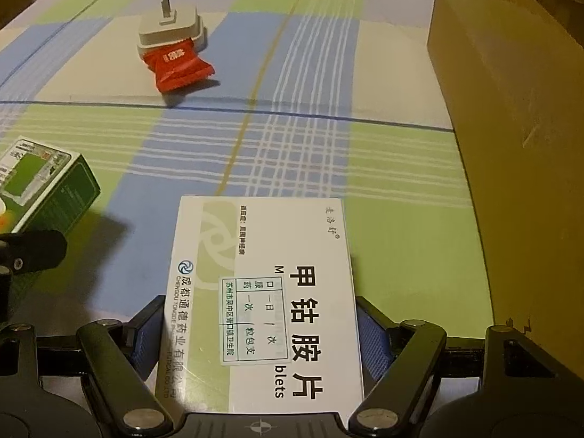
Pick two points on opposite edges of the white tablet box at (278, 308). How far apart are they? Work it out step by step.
Real span ≈ 6.2 cm
Opposite edges: (165, 305), (354, 311)
Span in the image = sqrt((354 - 165)^2 + (311 - 305)^2) = 189 px
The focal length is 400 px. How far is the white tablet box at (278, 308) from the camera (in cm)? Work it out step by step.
Depth = focal length * real span / span in the image = 400 * 6.2 / 189 = 13.1 cm
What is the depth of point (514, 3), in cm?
14.6
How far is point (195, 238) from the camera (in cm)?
14.3
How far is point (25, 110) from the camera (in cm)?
31.8
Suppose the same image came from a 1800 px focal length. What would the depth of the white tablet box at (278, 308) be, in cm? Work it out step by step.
Depth = focal length * real span / span in the image = 1800 * 6.2 / 189 = 59.0 cm
